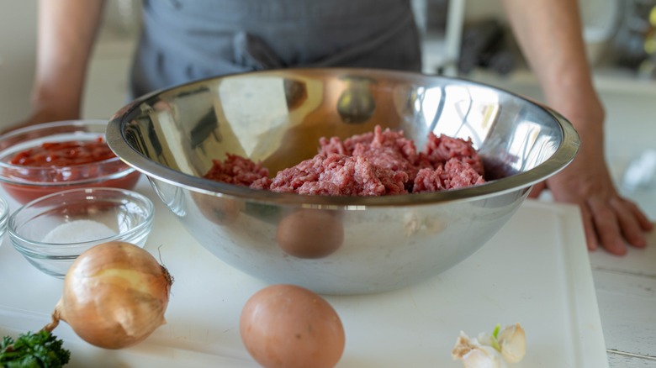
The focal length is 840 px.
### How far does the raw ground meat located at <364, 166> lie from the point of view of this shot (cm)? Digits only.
51.1

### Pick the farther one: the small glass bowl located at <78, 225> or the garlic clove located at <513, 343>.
small glass bowl

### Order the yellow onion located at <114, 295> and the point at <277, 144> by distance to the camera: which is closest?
yellow onion located at <114, 295>

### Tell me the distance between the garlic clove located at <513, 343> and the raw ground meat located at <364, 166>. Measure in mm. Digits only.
136

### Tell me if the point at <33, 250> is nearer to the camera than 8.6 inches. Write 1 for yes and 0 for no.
0

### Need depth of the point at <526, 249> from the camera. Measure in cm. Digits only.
58.9

